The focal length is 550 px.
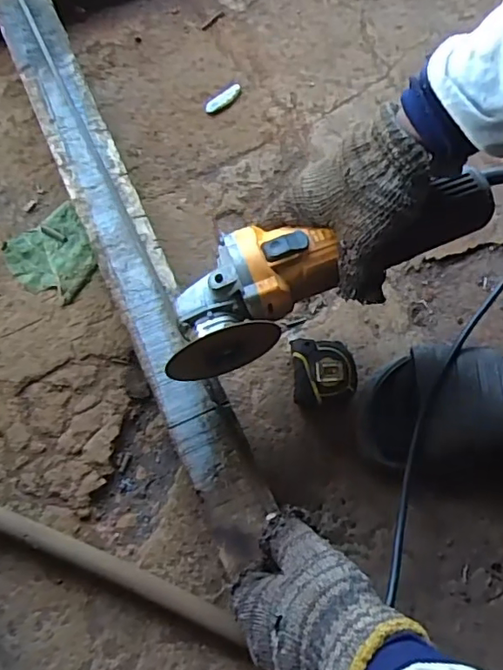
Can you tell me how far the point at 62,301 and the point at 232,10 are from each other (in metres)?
0.405

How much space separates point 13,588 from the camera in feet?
1.525

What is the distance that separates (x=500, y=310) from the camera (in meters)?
0.564

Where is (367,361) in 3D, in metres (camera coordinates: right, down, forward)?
(0.112, 0.025, 0.533)

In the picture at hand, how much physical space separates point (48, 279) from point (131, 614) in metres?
0.310

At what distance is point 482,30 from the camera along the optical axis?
1.109 feet

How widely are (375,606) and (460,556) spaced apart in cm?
18.9

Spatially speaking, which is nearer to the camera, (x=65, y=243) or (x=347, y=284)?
(x=347, y=284)

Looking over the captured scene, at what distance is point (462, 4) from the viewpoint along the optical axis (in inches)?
26.90

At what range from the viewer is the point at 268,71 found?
62.6cm

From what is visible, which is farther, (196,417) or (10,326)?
(10,326)

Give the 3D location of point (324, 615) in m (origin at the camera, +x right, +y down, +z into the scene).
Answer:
(0.044, 0.171, 0.341)

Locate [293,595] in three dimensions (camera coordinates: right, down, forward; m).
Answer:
(0.027, 0.166, 0.358)

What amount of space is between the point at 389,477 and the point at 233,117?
1.345 feet

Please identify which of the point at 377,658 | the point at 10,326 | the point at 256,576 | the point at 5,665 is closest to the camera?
the point at 377,658

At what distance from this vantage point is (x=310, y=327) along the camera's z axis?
21.35 inches

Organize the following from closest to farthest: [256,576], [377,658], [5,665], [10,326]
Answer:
[377,658] < [256,576] < [5,665] < [10,326]

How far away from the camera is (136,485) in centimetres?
50.2

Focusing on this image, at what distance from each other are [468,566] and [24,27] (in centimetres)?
66.9

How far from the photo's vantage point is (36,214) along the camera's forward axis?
1.843ft

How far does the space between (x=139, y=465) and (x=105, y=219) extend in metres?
0.226

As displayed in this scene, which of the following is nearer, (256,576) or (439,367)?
(256,576)

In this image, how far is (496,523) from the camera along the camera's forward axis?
50.0 cm
